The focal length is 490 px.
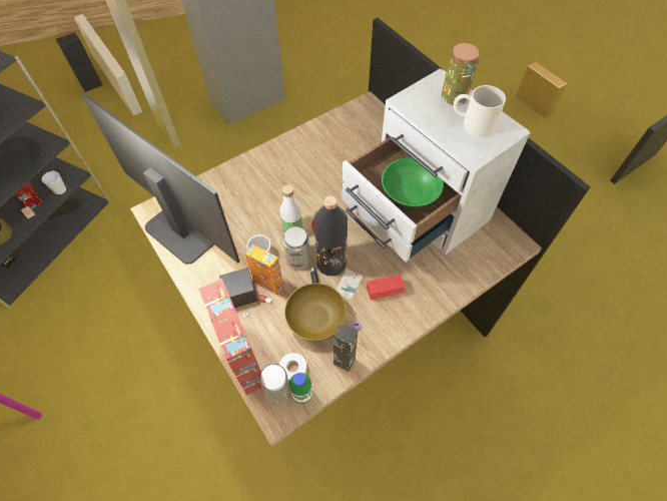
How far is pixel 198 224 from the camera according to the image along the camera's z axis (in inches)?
54.34

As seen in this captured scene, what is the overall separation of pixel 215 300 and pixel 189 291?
0.354 meters

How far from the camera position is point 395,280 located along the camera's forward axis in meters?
1.395

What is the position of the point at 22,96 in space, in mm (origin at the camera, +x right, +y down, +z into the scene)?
(-1245, -616, 1961)

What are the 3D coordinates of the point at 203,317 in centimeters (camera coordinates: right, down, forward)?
(-36.3, 18.6, 138.3)

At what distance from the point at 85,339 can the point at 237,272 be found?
3.708 ft

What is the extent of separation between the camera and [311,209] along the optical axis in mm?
1573

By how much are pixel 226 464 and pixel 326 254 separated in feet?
3.337

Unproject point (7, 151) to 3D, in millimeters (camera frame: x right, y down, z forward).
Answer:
(-1383, -419, 2088)

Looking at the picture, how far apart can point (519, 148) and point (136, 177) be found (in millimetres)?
1107

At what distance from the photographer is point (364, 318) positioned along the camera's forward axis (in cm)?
137.8

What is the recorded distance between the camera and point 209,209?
1213mm

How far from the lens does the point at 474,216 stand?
140.4cm

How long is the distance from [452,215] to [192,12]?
5.570 ft

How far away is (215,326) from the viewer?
3.523 ft

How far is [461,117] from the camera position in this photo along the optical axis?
1245mm

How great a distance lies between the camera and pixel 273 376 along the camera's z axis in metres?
1.172

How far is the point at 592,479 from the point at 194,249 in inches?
65.03

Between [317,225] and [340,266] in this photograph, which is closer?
[317,225]
